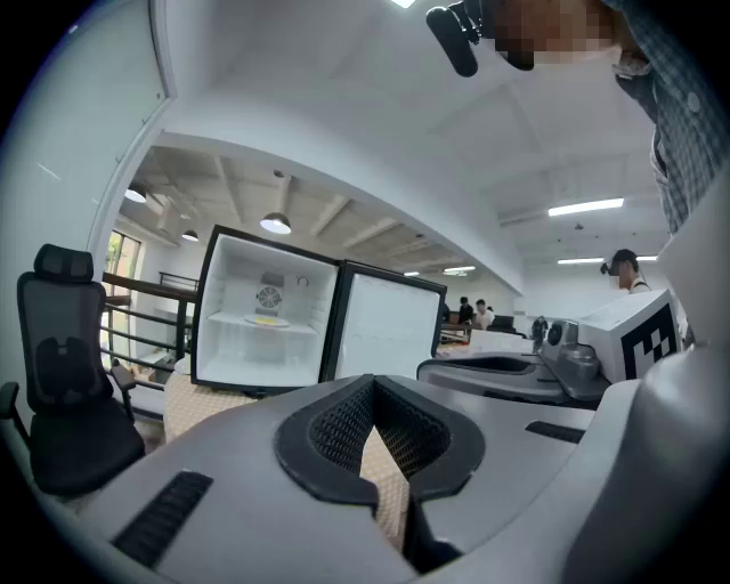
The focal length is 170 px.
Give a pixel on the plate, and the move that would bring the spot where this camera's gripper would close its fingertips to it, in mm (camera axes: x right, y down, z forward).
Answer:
[267,321], offset (-345, 49, 413)

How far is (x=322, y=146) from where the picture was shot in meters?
1.282

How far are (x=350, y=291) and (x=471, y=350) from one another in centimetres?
147.3

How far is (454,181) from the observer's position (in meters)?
2.303

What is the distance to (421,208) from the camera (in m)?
1.890

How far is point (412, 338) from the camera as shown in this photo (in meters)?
0.596

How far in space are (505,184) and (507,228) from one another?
142.7 centimetres

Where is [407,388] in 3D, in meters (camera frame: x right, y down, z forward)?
(0.022, 0.056, 0.089)

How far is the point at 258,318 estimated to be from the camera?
51.6 centimetres

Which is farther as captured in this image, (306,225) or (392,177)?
(306,225)

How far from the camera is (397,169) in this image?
1.717m

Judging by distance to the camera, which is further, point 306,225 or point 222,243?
point 306,225

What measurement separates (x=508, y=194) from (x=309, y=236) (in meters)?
5.230

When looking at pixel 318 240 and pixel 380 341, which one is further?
pixel 318 240

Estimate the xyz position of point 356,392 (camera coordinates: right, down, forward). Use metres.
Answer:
(-0.007, 0.057, 0.087)

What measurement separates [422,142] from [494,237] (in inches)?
92.66

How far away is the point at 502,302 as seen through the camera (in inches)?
180.85

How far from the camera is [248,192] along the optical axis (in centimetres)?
327.1
